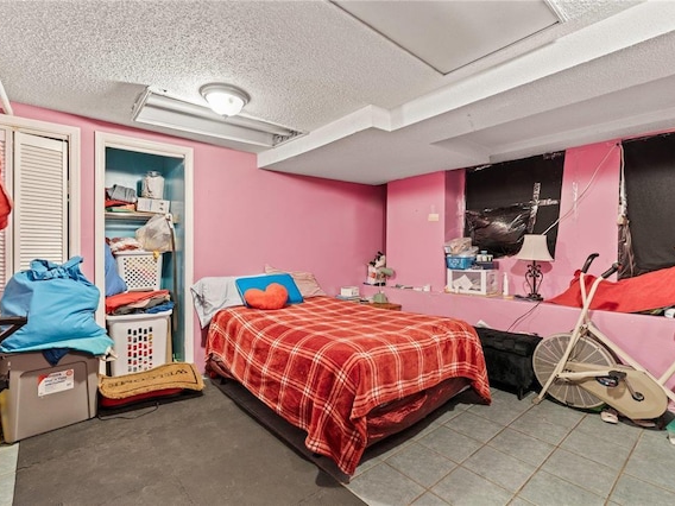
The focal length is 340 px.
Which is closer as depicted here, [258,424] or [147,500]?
[147,500]

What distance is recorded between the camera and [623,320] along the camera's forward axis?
2.65 meters

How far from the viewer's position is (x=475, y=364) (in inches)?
100

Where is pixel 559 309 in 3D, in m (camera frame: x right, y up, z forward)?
(2.02, -0.51, 3.02)

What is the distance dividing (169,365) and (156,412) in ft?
1.71

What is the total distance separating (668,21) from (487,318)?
263 centimetres

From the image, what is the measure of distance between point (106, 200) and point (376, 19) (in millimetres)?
2898

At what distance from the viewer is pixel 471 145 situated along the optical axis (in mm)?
3359

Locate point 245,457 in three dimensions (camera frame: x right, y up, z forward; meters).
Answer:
(-0.55, -1.23, 2.03)

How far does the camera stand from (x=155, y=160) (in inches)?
149

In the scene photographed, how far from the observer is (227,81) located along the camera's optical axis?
2.21 meters

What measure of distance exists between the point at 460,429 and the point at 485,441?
19 centimetres

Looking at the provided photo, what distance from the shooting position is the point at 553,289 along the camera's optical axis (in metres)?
3.40

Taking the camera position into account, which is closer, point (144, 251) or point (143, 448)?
point (143, 448)

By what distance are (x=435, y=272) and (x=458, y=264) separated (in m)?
0.34

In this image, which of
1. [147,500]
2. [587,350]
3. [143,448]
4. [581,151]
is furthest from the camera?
[581,151]

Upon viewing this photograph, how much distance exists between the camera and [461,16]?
5.10 feet

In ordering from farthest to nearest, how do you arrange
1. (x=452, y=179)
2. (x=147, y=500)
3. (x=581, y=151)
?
(x=452, y=179), (x=581, y=151), (x=147, y=500)

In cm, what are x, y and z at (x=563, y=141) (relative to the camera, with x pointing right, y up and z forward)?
(214, 105, 313)

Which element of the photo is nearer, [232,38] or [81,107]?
[232,38]

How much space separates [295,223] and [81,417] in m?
2.65

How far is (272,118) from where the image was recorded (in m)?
2.82

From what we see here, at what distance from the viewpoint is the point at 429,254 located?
408 centimetres
